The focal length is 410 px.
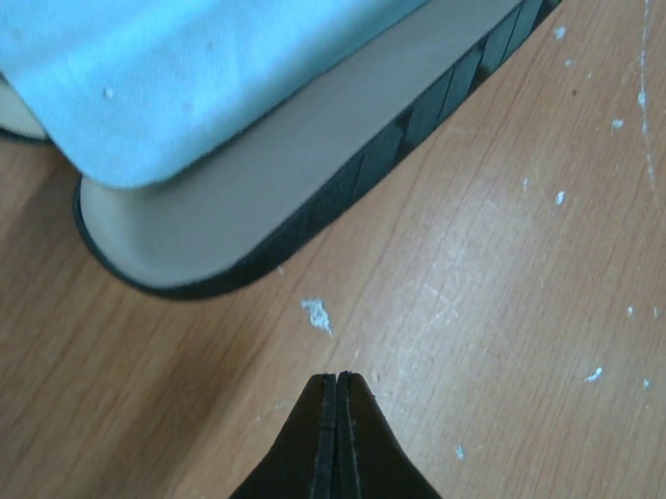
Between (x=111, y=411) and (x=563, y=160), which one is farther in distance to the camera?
(x=563, y=160)

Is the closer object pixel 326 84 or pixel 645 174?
pixel 326 84

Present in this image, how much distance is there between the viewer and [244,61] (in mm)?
106

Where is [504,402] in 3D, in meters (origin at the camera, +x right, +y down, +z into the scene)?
(0.063, 0.055, 0.146)

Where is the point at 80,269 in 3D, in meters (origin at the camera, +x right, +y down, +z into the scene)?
(-0.063, 0.005, 0.103)

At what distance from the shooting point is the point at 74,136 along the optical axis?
0.090 metres

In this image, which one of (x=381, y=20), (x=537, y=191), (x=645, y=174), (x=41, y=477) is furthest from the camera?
(x=645, y=174)

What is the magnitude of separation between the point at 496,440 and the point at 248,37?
6.02 inches

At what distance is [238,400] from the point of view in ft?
0.375

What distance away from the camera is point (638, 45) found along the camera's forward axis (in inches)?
7.07

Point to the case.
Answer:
[343, 167]

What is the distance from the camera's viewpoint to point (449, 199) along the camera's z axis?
0.142 metres

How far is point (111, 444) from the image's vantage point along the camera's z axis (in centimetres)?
10.3

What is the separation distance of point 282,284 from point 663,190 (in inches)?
7.07

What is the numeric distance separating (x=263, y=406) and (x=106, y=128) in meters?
0.084

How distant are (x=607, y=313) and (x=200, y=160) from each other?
6.60 inches

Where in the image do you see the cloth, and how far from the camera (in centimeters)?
(187,73), 10.0 centimeters

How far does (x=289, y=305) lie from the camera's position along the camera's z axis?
121mm

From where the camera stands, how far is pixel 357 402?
0.253 feet
